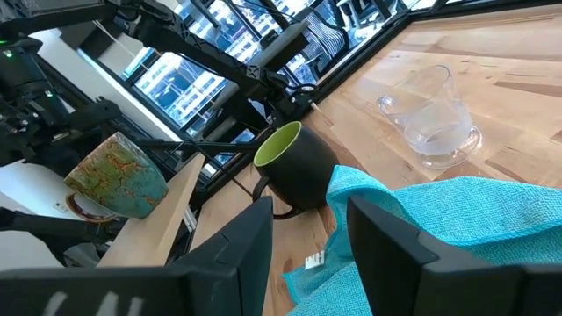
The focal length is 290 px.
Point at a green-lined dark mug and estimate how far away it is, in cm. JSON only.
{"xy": [295, 159], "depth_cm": 35.6}
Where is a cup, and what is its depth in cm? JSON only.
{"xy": [116, 176], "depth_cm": 38.7}
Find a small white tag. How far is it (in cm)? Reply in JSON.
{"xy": [314, 260], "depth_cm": 32.1}
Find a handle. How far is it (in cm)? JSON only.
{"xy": [264, 181], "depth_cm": 37.3}
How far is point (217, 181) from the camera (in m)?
0.824
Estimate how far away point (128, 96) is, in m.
3.444
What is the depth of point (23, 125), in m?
0.355
